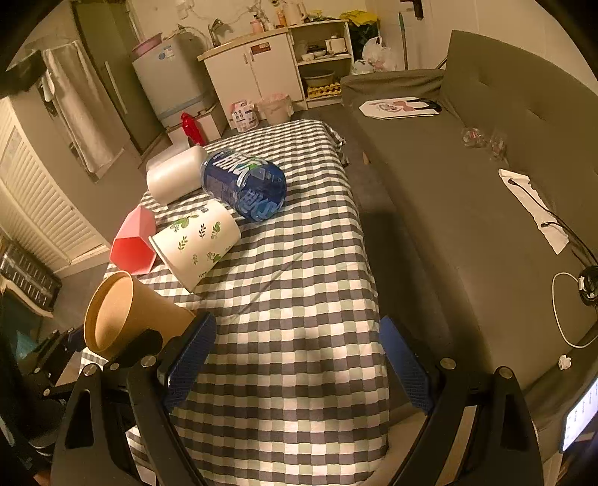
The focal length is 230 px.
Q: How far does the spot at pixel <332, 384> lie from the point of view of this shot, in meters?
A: 0.143 m
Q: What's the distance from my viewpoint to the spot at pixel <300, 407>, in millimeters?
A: 139 mm
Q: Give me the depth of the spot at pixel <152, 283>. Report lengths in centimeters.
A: 24.5 cm
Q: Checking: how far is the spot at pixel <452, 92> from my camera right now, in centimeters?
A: 67.5 cm
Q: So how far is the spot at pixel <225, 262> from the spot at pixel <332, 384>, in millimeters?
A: 161 mm
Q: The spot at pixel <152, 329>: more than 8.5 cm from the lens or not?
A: yes
